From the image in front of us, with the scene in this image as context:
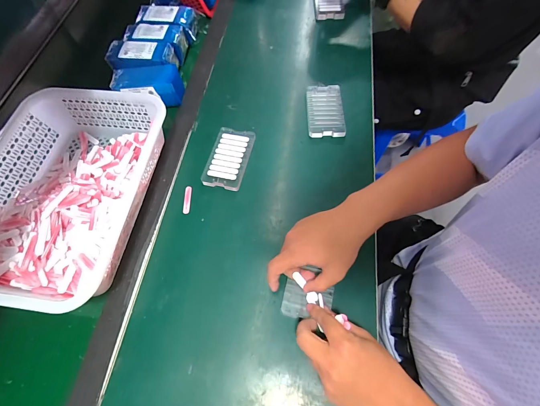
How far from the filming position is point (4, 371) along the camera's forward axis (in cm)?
38.4

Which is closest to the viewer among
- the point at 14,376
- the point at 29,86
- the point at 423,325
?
the point at 423,325

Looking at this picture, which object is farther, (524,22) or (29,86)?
(29,86)

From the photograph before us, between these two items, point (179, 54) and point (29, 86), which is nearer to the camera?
point (179, 54)

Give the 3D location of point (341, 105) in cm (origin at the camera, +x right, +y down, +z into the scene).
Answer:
(14.1, -19.3, 55.5)

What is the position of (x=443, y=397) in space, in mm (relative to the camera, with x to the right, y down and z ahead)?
(189, 212, 305)

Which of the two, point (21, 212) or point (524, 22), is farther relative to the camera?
point (524, 22)

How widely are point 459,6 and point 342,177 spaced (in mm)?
419

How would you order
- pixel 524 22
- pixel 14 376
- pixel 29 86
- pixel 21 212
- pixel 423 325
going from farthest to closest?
1. pixel 29 86
2. pixel 524 22
3. pixel 21 212
4. pixel 14 376
5. pixel 423 325

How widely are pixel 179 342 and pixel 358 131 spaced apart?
1.536 feet

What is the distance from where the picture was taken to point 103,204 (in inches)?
16.97

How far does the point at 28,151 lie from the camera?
49.9cm

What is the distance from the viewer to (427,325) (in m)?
0.332

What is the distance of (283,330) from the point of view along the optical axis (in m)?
0.386

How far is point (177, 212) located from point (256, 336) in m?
0.234

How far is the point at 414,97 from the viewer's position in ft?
2.615

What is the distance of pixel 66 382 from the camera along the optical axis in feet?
1.237

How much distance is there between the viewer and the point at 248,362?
1.219 ft

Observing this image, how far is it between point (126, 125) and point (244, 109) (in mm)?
230

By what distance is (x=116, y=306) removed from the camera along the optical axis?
0.408 meters

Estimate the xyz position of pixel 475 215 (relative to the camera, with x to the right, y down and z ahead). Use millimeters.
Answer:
(218, 13, 297)

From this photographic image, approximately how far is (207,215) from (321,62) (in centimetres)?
43.5

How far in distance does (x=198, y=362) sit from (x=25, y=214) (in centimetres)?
34.9
